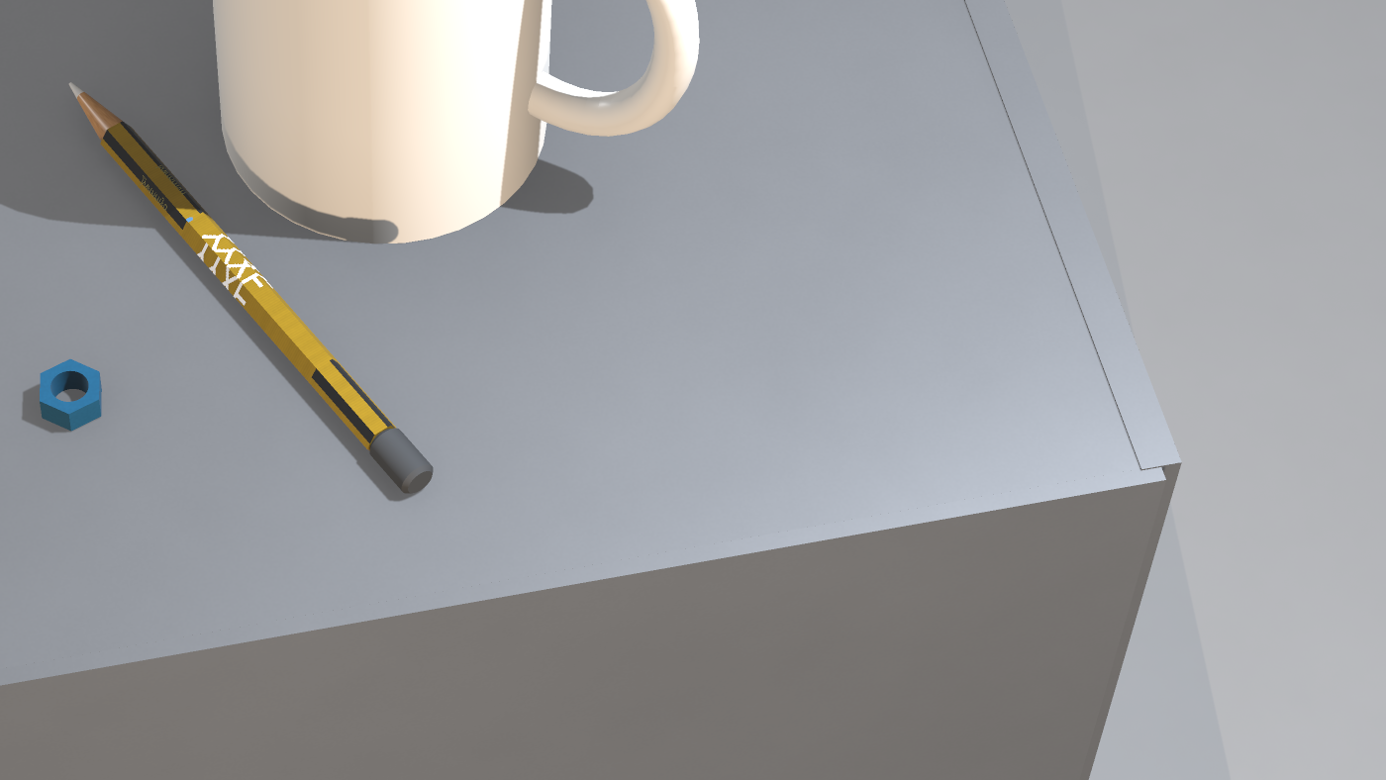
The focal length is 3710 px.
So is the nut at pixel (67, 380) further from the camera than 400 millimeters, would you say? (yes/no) yes
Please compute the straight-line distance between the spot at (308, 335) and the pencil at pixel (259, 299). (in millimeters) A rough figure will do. about 15 millimeters
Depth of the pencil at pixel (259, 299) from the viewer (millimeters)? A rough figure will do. about 822 millimeters
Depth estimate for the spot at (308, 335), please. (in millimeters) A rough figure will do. about 817 millimeters
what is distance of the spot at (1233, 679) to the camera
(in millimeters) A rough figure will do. about 2044 millimeters
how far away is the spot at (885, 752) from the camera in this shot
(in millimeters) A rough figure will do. about 890 millimeters
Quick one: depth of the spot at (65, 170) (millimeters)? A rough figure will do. about 850 millimeters
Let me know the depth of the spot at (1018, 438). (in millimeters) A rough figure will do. about 822 millimeters
